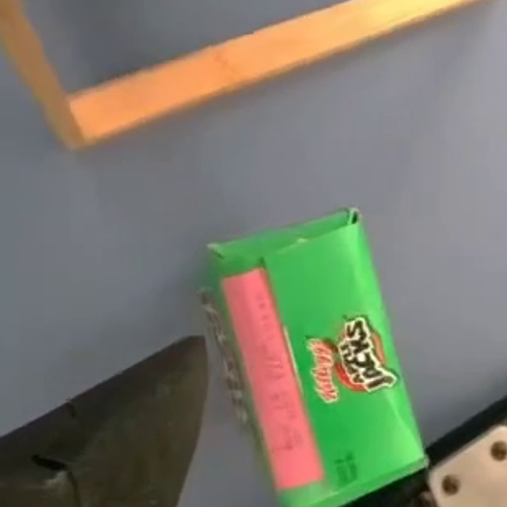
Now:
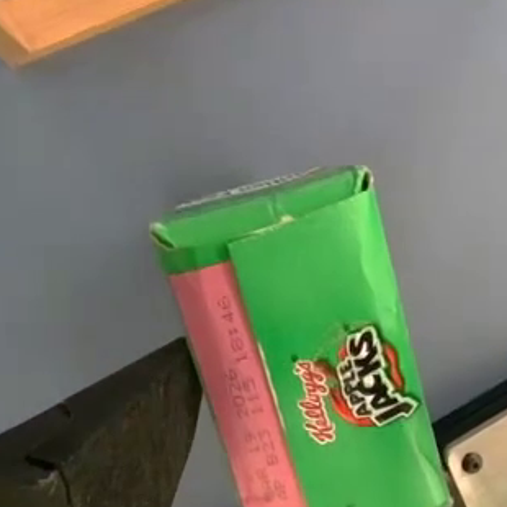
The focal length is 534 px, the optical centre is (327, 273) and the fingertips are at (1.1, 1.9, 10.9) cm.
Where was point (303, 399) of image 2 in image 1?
[314, 368]
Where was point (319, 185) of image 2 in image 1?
[322, 220]
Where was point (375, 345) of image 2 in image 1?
[365, 331]
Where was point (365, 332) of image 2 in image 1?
[357, 321]
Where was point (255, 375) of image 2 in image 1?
[281, 349]
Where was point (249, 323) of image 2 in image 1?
[277, 311]
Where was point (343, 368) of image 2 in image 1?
[343, 346]
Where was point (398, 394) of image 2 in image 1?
[382, 369]
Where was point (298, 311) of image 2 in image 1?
[311, 303]
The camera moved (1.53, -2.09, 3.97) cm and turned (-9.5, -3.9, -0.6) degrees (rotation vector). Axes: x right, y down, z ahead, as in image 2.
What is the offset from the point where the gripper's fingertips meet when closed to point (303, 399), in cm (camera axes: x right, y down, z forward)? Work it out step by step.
Same point in image 1: (314, 368)
Lens distortion: small
Corrected for the turn = (314, 368) rotated by (9.5, 3.9, 0.6) degrees = (350, 279)
Parallax in y = 279 − 399 = -120 px
Pixels from centre = 279 − 273 = 6 px
Depth = (focal length × move down − pixels from centre × move ahead) / parallax = (534 × (-2.09) − 6 × 3.97) / (-120) = (-1116.06 − 23.82) / (-120) = -1139.88 / (-120) = 9.5 cm
Right of the camera = (x − centre x) × depth / focal length = (303 − 327) × 9.5 / 534 = -0.4 cm
Down from the camera = (y − centre y) × depth / focal length = (399 − 273) × 9.5 / 534 = 2.2 cm
From the fingertips = (right, down, depth) − fingertips = (-0.4, 2.2, 9.5) − (1.1, 1.9, 10.9) = (-1.5, 0.3, -1.4) cm
Between the fingers? yes
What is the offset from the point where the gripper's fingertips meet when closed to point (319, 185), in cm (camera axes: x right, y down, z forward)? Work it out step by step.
Same point in image 1: (322, 220)
Lens distortion: small
Corrected for the turn = (322, 220) rotated by (9.5, 3.9, 0.6) degrees = (360, 128)
Parallax in y = 128 − 185 = -57 px
Pixels from centre = 128 − 273 = -145 px
Depth = (focal length × move down − pixels from centre × move ahead) / parallax = (534 × (-2.09) − (-145) × 3.97) / (-57) = (-1116.06 − (-575.65)) / (-57) = -540.41 / (-57) = 9.5 cm
Right of the camera = (x − centre x) × depth / focal length = (319 − 327) × 9.5 / 534 = -0.1 cm
Down from the camera = (y − centre y) × depth / focal length = (185 − 273) × 9.5 / 534 = -1.6 cm
From the fingertips = (right, down, depth) − fingertips = (-0.1, -1.6, 9.5) − (1.1, 1.9, 10.9) = (-1.2, -3.5, -1.4) cm
Between the fingers? no
